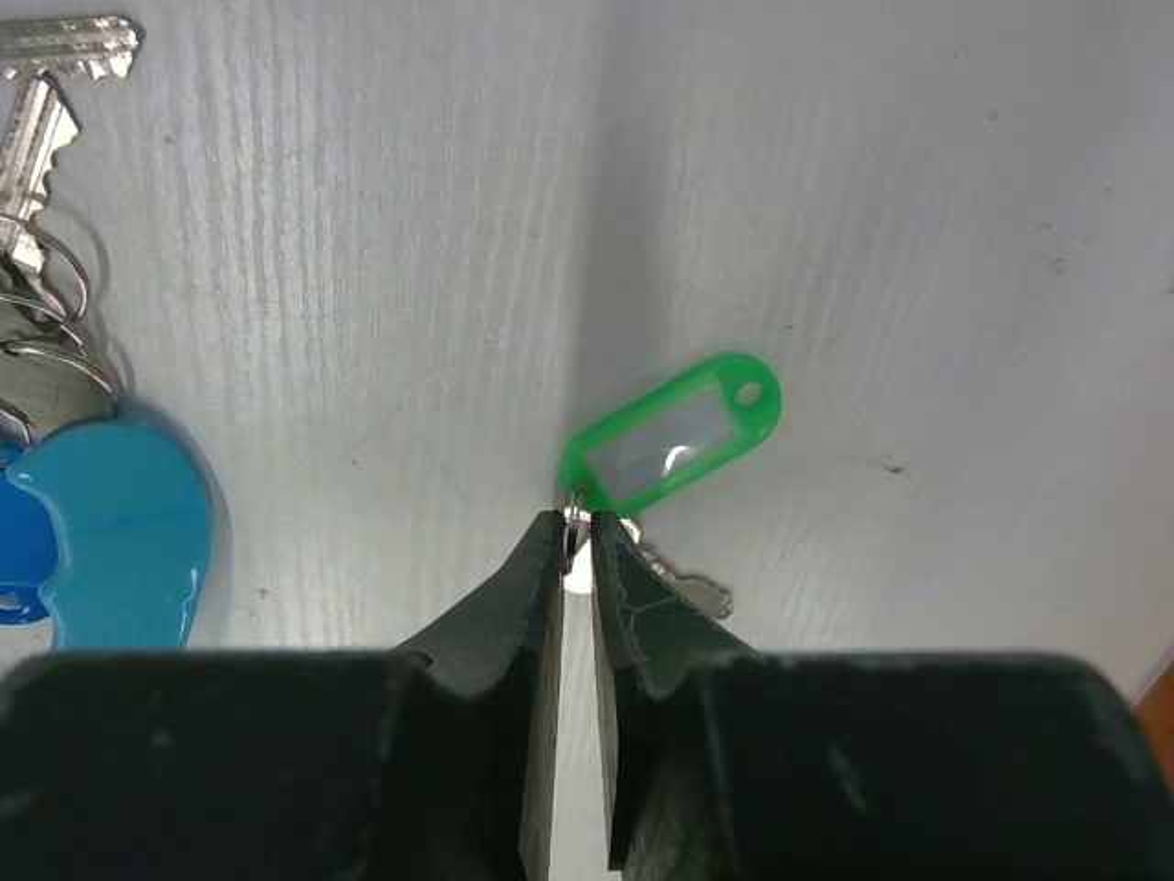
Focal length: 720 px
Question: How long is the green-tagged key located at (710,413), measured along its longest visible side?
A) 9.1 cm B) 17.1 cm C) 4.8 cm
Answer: C)

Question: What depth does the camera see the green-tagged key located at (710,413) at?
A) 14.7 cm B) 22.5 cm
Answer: A)

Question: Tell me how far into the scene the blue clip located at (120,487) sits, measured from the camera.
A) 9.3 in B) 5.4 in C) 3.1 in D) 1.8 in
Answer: B)

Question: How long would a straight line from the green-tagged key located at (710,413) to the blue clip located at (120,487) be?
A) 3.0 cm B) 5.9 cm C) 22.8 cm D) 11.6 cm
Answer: D)

